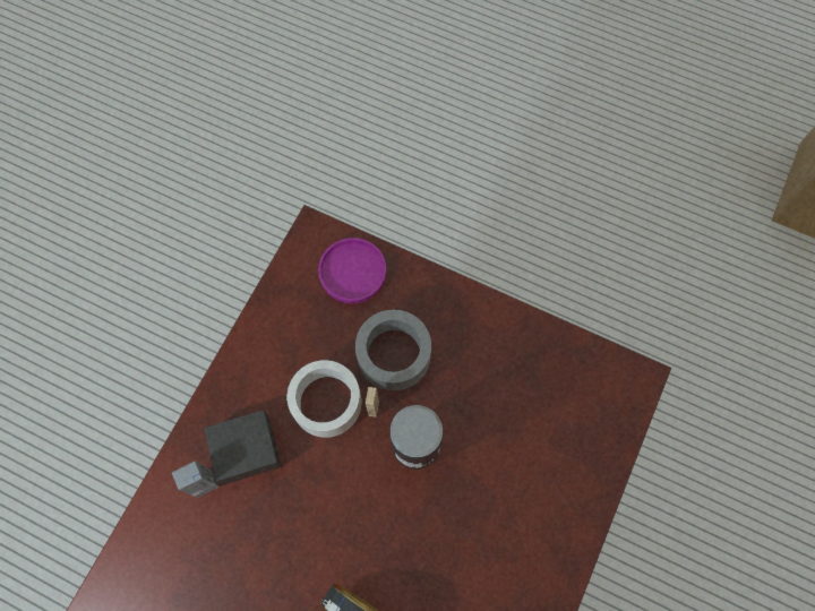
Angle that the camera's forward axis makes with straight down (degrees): 19
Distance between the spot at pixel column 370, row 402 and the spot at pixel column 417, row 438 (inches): 4
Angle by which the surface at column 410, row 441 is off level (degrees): 0
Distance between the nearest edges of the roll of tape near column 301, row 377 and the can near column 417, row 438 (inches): 2
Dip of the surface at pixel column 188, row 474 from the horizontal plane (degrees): 0
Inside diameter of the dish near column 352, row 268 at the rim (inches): 4
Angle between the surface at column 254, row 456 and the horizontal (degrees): 0
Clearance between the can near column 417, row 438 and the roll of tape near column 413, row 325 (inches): 2
